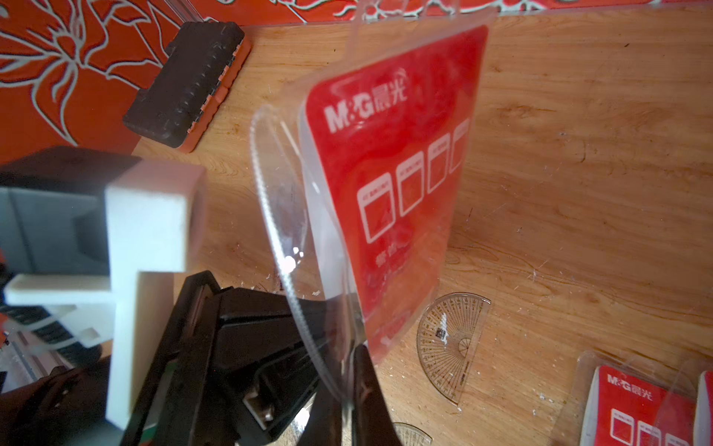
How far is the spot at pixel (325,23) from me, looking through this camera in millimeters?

513 mm

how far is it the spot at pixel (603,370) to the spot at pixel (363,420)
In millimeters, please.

264 mm

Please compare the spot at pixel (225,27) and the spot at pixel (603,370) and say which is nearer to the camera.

the spot at pixel (603,370)

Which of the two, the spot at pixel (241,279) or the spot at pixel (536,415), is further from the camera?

the spot at pixel (241,279)

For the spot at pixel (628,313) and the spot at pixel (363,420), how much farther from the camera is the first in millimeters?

159 mm

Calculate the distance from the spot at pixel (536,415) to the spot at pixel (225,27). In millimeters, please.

724 mm

